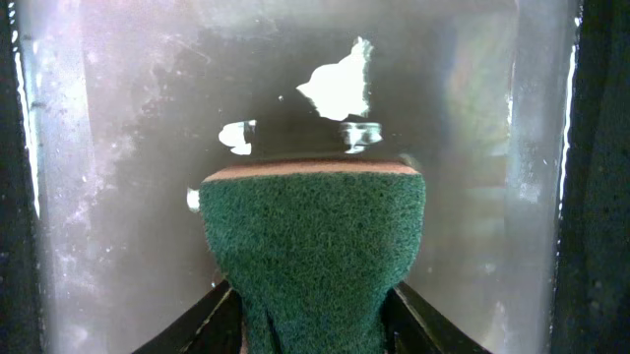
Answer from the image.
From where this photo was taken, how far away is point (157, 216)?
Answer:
Roughly 10.4 centimetres.
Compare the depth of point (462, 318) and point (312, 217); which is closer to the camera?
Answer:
Point (312, 217).
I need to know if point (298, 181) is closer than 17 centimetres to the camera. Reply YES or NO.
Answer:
YES.
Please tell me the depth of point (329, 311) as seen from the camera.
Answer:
Roughly 8.0 centimetres.
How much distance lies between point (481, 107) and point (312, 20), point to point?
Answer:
Roughly 6.0 centimetres.
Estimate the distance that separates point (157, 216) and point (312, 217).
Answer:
Roughly 5.7 centimetres.
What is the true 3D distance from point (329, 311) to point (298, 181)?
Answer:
Roughly 3.4 centimetres.
